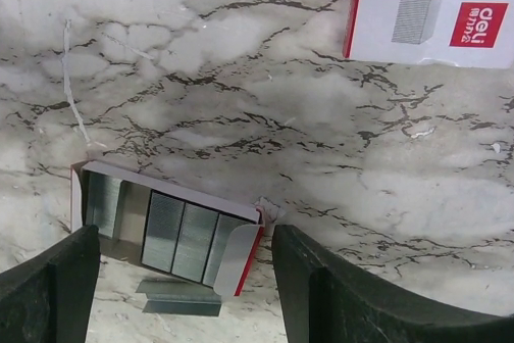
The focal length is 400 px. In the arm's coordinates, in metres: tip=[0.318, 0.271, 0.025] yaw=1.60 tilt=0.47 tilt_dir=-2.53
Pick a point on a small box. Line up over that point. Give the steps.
Small box: pixel (186, 234)
Going straight down, the gripper lands at: (186, 231)
Error right in the picture: about -0.001 m
Error up in the picture: about -0.001 m
Picture right, in the arm's axes = (cos(yaw), sin(yaw)) = (cos(1.60), sin(1.60)) = (-0.029, 1.000)
Picture up, in the arm's axes = (-sin(yaw), cos(yaw)) = (-1.000, -0.029)
Move = error right * picture right + error up * picture up = -0.001 * (-0.029, 1.000) + (-0.001) * (-1.000, -0.029) = (0.001, -0.001) m
New position = tip + move = (0.318, 0.271) + (0.001, -0.001) = (0.319, 0.270) m
Distance to move = sqrt(0.001^2 + (-0.001)^2) = 0.001 m
Lined up to begin with (within 0.02 m)? 0.001 < 0.02, so yes
